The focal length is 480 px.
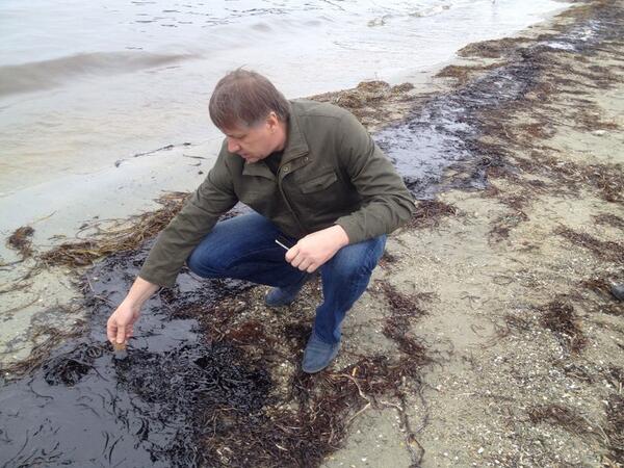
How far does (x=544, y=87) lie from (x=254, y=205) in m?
7.48

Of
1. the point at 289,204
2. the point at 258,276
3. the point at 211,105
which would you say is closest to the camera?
the point at 211,105

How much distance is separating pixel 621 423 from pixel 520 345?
640 mm

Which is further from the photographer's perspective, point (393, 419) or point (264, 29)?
point (264, 29)

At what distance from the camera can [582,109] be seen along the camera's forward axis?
7.17 m

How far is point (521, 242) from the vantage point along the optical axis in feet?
12.8

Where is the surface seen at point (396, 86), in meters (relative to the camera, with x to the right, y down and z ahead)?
(1.48, -2.58, 8.45)

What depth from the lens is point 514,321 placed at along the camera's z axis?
3.08 meters

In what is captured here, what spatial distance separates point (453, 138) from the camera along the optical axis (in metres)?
6.09

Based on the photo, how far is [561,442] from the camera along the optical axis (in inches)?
90.5

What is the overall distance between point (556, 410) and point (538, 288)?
1120 mm

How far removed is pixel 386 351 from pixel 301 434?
774 mm

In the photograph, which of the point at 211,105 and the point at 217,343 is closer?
the point at 211,105

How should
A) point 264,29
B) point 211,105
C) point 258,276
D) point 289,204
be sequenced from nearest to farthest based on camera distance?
point 211,105
point 289,204
point 258,276
point 264,29

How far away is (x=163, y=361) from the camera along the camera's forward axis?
2689 mm

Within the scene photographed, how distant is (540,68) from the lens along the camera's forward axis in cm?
954

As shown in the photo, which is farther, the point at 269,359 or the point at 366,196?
the point at 269,359

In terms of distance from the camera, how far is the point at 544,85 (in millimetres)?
8281

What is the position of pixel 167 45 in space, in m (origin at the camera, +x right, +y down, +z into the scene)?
(-3.38, -4.43, 11.33)

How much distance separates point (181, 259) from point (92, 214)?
7.32ft

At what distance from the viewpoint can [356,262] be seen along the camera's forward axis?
2.33 metres

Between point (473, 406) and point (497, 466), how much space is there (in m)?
0.35

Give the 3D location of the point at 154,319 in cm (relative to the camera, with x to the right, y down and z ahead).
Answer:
(-98, 53, 300)
